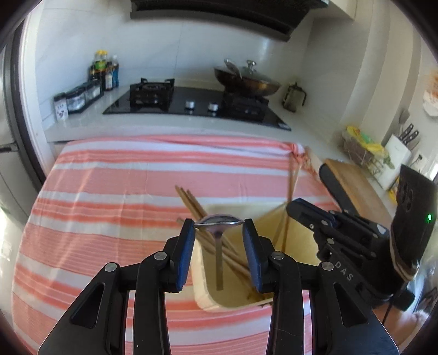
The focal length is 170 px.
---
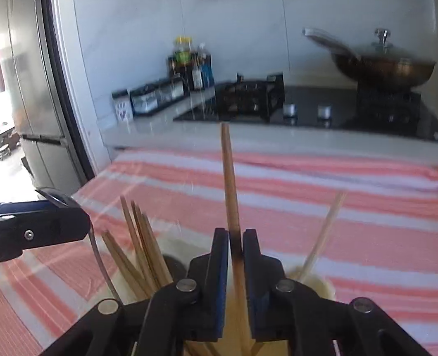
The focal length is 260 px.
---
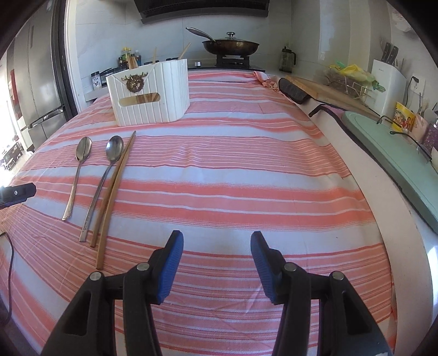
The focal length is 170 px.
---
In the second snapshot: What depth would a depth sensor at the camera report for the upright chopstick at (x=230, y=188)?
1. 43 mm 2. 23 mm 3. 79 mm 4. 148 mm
4
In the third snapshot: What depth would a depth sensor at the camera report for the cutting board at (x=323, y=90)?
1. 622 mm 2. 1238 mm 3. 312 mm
3
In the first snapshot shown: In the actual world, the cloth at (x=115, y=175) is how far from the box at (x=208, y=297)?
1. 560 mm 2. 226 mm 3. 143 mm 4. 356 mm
4
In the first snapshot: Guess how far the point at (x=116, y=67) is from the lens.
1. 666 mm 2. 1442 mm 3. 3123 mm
1
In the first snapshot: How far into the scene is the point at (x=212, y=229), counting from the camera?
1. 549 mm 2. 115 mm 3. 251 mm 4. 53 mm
2
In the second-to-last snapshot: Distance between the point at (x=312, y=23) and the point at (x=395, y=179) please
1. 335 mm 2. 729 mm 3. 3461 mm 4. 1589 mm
2
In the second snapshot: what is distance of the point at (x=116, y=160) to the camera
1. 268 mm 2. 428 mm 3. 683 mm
3
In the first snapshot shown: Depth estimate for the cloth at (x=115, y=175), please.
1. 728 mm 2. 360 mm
2
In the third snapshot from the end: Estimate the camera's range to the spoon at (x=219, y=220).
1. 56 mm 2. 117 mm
2
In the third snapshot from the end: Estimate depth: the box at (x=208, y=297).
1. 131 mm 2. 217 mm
1
